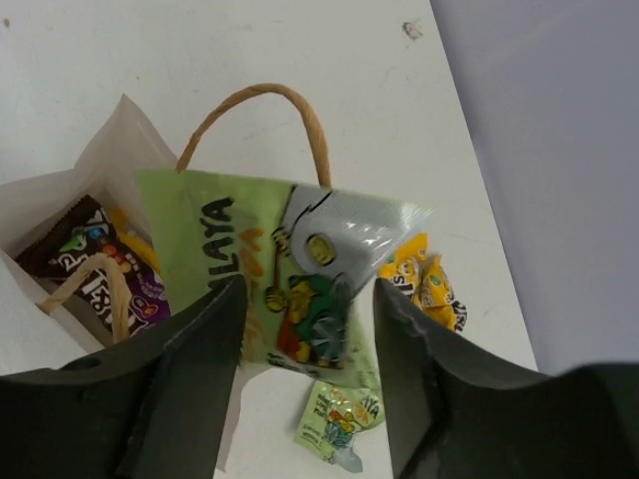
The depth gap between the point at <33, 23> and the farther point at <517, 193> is 0.203 m.
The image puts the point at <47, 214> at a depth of 0.282 m.
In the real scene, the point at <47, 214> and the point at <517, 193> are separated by 0.524 m, point to point.
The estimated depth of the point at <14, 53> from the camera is 0.349 m.
